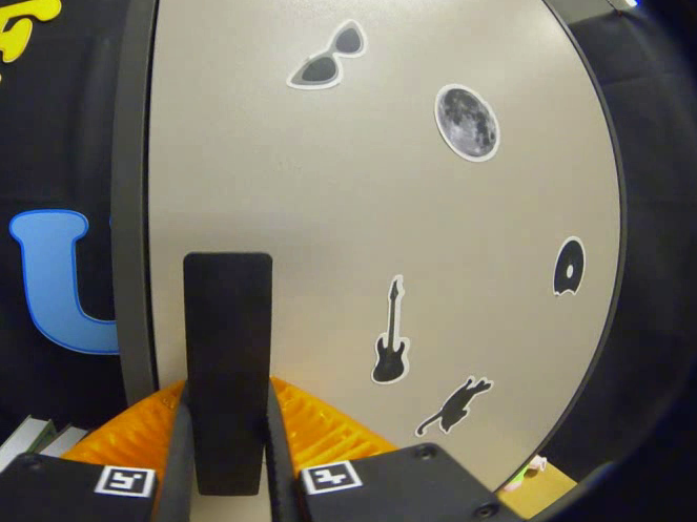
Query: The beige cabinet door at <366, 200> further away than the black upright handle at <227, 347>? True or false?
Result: true
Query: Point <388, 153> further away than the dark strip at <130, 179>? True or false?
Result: true
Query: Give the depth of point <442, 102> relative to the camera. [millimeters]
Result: 164
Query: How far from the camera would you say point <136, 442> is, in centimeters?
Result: 8.1
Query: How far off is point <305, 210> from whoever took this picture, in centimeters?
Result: 14.9
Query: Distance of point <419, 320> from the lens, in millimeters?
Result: 175
